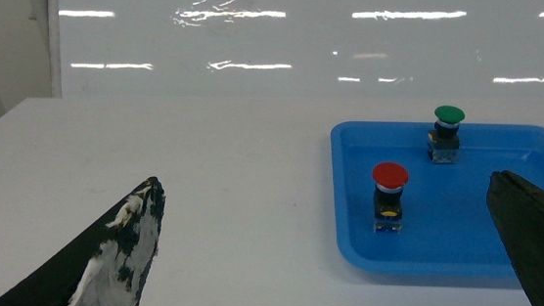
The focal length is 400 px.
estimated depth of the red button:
16 inches
